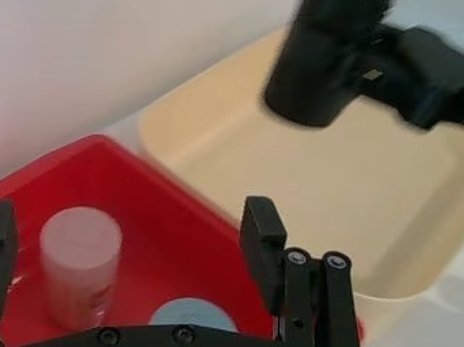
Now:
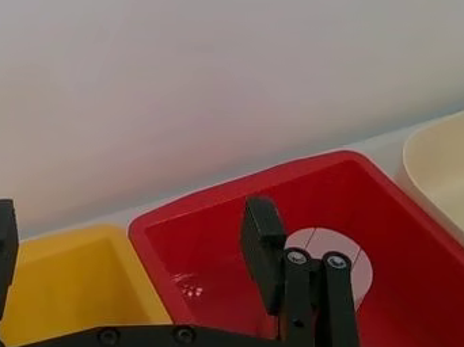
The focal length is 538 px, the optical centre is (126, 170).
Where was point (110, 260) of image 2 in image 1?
out of view
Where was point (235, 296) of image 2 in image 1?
[22, 286]
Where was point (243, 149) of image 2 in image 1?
[10, 151]
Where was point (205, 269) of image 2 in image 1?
out of view
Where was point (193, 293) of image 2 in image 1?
out of view
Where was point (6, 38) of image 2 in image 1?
out of view
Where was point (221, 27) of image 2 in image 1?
out of view
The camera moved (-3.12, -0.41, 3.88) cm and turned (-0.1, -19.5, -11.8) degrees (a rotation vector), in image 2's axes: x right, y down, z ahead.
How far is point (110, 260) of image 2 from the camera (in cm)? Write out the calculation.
In image 1: out of view, so can't triangulate
Depth by eye ≈ 32.7 cm
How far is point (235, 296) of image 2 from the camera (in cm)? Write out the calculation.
In image 1: (22, 286)
Lens distortion: small
Without the rotation = (22, 286) rotated by (0.1, 19.5, 11.8) degrees = (184, 279)
Parallax in x = 184 − 235 = -51 px
Pixels from centre = 184 − 126 = 58 px
Depth = (focal length × move right − pixels from centre × move ahead) ÷ parallax = (538 × (-3.12) − 58 × 3.88) ÷ (-51) = (-1678.56 − 225.04) ÷ (-51) = -1903.6 ÷ (-51) = 37.3 cm
